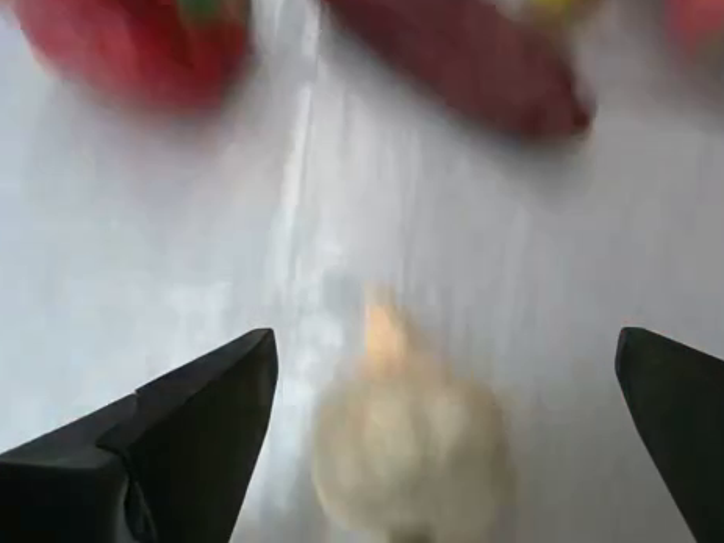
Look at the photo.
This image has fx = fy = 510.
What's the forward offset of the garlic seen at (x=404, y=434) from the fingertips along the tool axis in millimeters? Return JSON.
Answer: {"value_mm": 21}
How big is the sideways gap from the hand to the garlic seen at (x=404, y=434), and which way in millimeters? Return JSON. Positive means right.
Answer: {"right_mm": -9}
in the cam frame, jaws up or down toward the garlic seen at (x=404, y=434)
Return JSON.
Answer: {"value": "down"}
